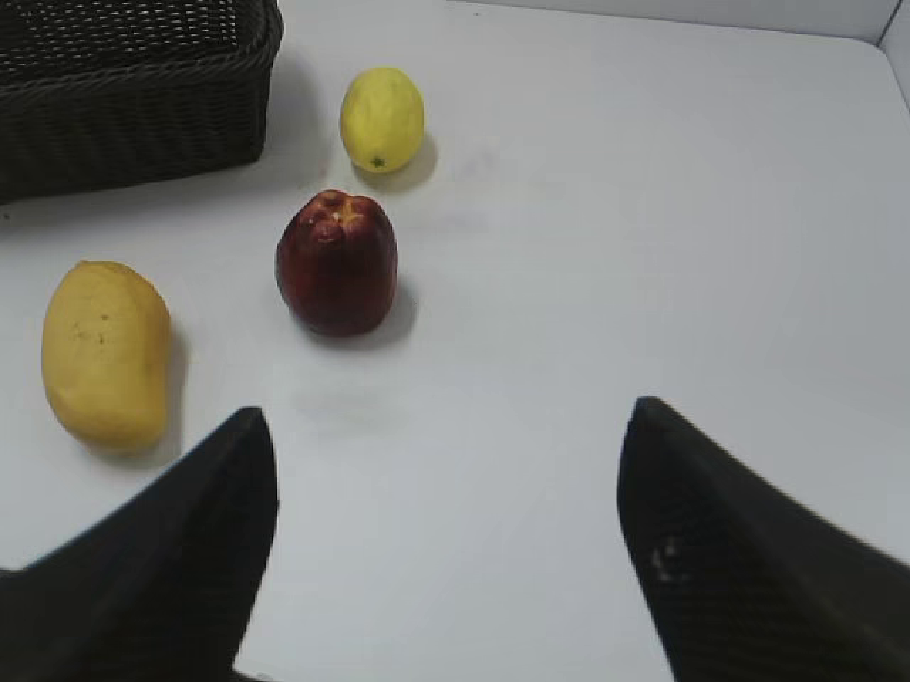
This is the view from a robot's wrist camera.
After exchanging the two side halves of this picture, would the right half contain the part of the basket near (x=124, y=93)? yes
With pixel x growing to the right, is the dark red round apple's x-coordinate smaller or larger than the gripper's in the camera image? smaller
